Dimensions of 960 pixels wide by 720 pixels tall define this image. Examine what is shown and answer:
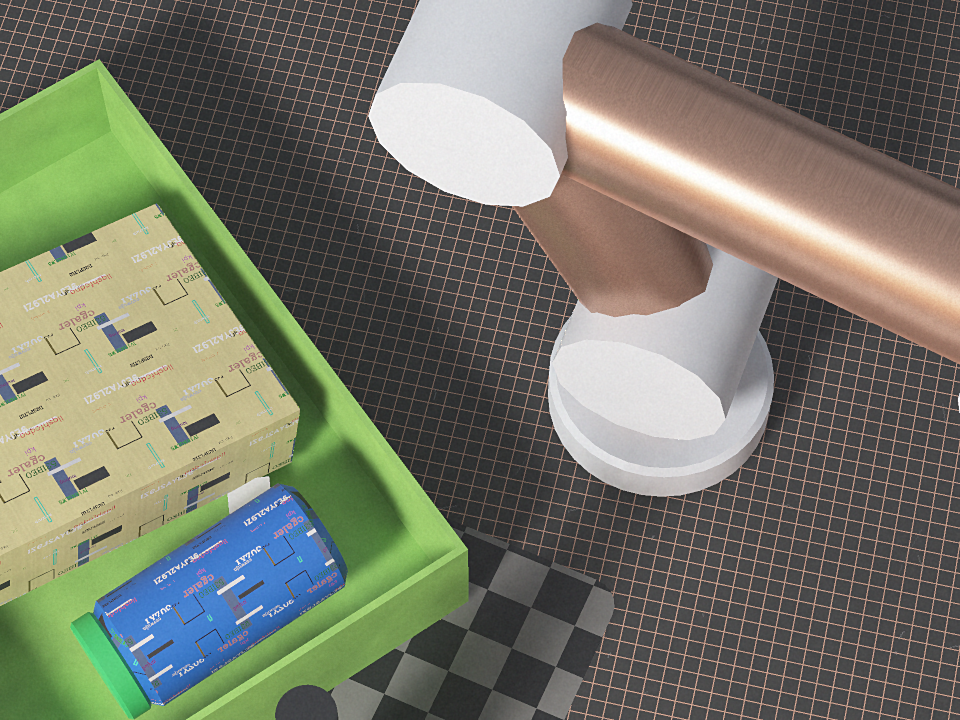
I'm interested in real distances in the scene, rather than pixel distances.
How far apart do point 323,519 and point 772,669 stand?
0.910 ft

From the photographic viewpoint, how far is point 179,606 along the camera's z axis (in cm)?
147.5

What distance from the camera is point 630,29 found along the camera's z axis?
1.744 meters

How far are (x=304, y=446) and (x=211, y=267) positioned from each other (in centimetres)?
13.8

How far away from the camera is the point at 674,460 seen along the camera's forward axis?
61.46 inches

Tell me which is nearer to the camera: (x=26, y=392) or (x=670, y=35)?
(x=26, y=392)

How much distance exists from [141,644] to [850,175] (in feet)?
1.548

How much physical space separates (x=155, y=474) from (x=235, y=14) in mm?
386

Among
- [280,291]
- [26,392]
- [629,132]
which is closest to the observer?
[629,132]

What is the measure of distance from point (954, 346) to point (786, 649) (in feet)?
0.973

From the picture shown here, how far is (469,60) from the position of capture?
4.265 feet

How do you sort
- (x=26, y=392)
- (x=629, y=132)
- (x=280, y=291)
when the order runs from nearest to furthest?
(x=629, y=132)
(x=26, y=392)
(x=280, y=291)

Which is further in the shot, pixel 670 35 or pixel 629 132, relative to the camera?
pixel 670 35

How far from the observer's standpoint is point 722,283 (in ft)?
4.851

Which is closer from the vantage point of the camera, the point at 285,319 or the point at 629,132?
the point at 629,132

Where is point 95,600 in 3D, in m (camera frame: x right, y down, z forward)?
(-0.224, 0.140, 1.554)

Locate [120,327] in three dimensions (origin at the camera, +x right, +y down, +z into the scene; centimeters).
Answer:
(-20.8, -1.9, 154.6)

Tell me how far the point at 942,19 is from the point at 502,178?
0.511m

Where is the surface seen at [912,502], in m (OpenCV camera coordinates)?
(0.257, 0.085, 1.587)

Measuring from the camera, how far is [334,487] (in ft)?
5.210

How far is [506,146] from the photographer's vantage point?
1.321 metres

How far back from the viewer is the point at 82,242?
1574 mm

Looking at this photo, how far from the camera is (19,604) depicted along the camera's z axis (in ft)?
5.096
